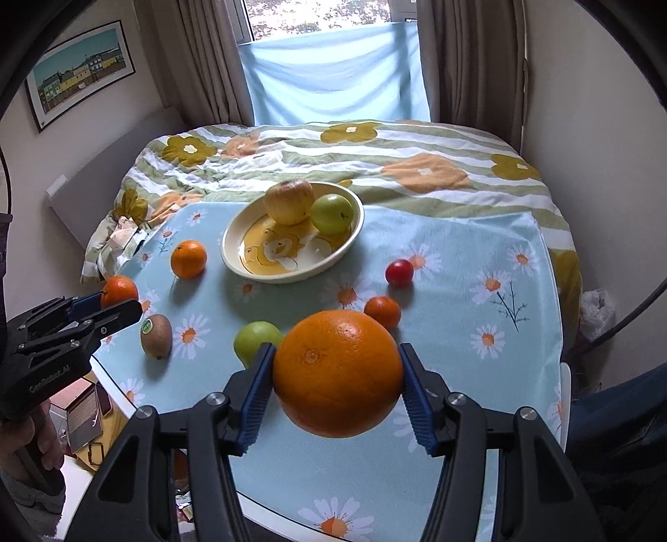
Identify the green apple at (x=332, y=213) and give its position relative to the camera as x, y, z in cm, using the axes x right, y down, z forward. -0.3, -8.7, 30.7
